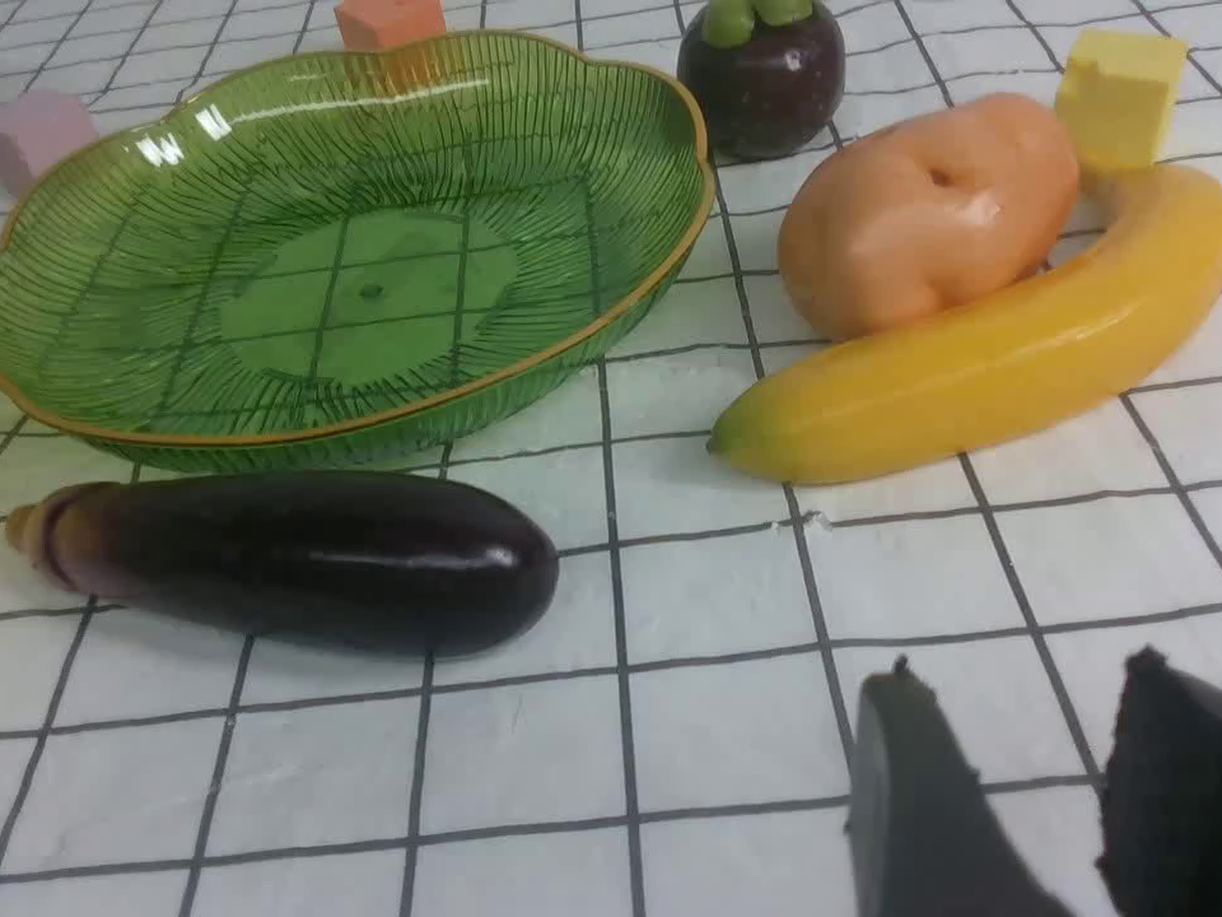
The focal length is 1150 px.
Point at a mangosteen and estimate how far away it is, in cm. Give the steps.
Location: (759, 55)
Opposite edges: (680, 80), (843, 80)
Size in the image = 843 − 680 = 163 px
Real size ≈ 6.0 cm
Depth = focal length × real size / size in the image = 1150 × 6.0 / 163 = 42.3 cm
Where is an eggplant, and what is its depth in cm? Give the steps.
Location: (379, 562)
Opposite edges: (271, 633), (292, 473)
Size in the image = √((292 − 271)² + (633 − 473)²) = 161 px
Real size ≈ 3.9 cm
Depth = focal length × real size / size in the image = 1150 × 3.9 / 161 = 27.9 cm
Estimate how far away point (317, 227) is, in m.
0.46
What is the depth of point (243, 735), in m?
0.28
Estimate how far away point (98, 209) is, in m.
0.45
